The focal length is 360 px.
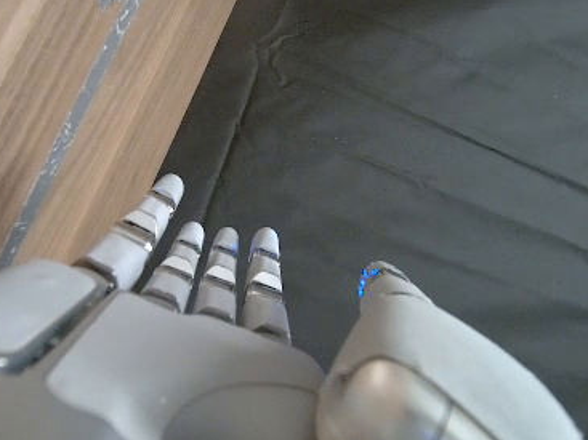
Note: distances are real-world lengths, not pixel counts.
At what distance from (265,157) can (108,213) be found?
24.4cm

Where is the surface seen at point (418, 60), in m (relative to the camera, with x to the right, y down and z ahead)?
(0.186, -0.228, 0.598)

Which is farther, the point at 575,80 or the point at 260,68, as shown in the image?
the point at 575,80

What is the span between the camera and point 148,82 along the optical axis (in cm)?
33.4

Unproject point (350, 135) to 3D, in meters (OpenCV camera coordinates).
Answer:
(0.079, -0.117, 0.559)

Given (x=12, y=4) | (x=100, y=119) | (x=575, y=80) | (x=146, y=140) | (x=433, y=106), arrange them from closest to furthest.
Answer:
(x=12, y=4) < (x=100, y=119) < (x=146, y=140) < (x=433, y=106) < (x=575, y=80)

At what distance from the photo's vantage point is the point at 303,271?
0.52 meters

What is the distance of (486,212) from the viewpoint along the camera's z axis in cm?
59.2

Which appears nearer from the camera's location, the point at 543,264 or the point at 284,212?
the point at 284,212

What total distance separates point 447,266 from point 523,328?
142 mm

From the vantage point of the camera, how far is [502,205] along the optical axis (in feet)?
1.96

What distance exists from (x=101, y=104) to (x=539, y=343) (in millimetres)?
656

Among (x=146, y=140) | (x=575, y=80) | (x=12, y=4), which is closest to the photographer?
(x=12, y=4)

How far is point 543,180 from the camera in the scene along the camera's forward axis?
617 millimetres

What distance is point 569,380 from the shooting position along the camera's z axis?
1.952 ft

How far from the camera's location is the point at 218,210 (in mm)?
503

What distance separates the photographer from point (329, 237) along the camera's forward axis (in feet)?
1.76

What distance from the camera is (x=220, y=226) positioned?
0.50 meters

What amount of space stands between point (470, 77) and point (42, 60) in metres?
0.60

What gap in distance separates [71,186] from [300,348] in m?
0.37

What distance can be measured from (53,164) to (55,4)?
9.3cm

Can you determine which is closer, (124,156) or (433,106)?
(124,156)

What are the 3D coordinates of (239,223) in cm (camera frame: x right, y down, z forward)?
(-8.1, 0.5, 50.8)
